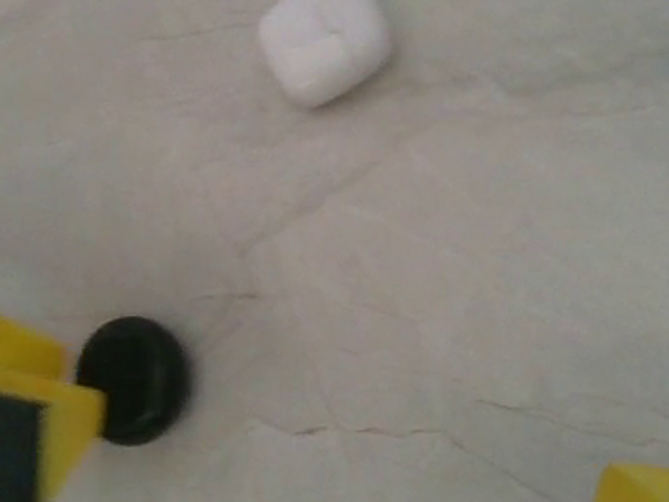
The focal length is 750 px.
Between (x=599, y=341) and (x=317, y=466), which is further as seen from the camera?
(x=317, y=466)

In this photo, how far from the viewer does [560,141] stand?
0.834 feet

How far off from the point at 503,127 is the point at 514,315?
0.06m

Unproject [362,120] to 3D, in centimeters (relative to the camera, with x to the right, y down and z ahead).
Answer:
(1.0, -4.9, 27.8)

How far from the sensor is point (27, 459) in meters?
0.21

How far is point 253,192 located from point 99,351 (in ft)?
0.28

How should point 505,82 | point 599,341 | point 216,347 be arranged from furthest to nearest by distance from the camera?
point 216,347, point 505,82, point 599,341

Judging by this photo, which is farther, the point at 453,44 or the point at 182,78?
the point at 182,78

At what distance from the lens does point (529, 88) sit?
26.0 cm

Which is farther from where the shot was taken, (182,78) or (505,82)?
(182,78)

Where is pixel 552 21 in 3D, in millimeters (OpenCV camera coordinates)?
(73, -78, 261)

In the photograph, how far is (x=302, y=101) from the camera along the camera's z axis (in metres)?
0.28

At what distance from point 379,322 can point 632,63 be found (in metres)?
0.12

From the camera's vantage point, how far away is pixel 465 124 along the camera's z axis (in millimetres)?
265

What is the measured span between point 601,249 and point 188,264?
5.89 inches

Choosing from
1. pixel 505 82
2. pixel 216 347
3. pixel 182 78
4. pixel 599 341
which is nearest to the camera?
pixel 599 341

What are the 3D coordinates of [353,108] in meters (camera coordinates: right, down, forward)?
(0.006, -0.053, 0.280)

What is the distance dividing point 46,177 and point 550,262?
21.7 cm

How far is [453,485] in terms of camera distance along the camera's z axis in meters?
0.25

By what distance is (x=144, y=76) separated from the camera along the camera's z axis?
0.32m

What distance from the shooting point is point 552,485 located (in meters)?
0.24

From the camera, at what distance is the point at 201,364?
286mm

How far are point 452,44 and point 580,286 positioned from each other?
9.5 cm
